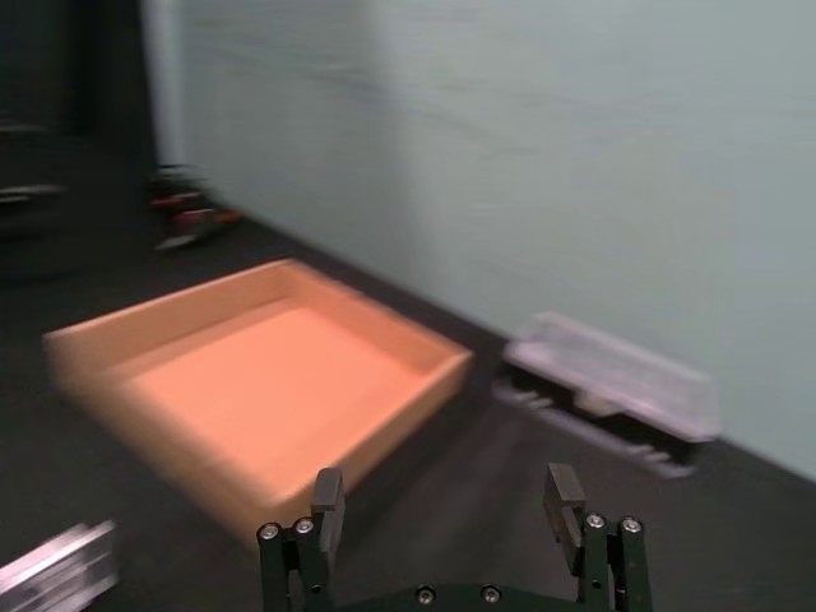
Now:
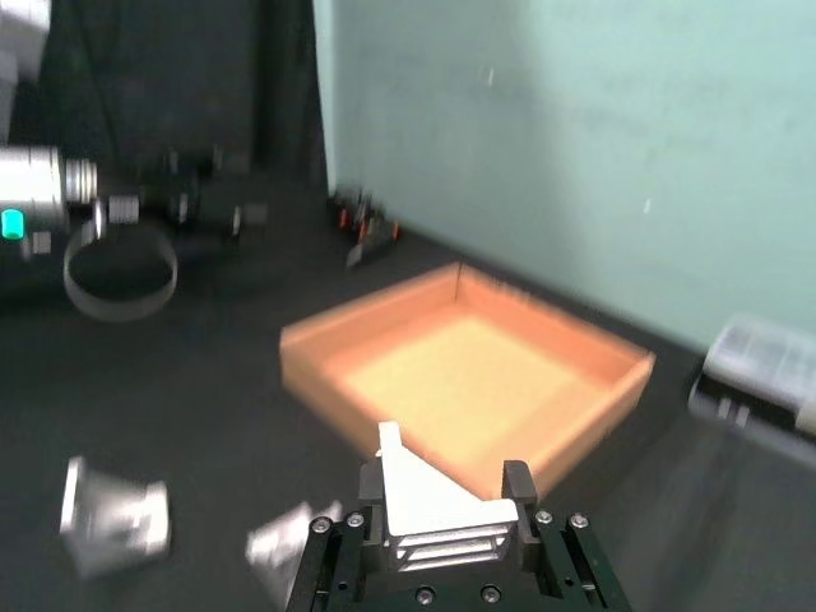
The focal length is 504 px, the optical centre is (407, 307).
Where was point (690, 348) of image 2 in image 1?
[505, 340]
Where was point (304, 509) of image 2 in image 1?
[70, 532]
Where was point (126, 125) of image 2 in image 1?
out of view
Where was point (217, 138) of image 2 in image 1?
[15, 98]
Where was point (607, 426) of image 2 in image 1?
[421, 418]
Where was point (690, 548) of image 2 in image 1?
[485, 530]
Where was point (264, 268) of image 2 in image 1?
[60, 253]
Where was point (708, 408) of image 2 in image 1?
[514, 396]
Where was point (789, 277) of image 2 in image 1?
[593, 276]
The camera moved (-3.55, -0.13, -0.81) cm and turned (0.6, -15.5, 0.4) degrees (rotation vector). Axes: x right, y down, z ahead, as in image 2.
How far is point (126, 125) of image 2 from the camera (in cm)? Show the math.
Match in image 1: out of view, so can't triangulate
Depth by eye ≈ 85.1 cm
